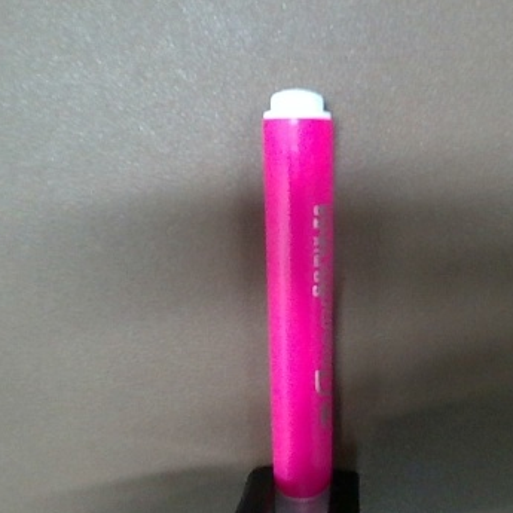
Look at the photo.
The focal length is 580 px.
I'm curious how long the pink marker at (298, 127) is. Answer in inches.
3.8in
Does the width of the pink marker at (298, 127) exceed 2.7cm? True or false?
false
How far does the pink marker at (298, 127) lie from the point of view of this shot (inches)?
4.7in
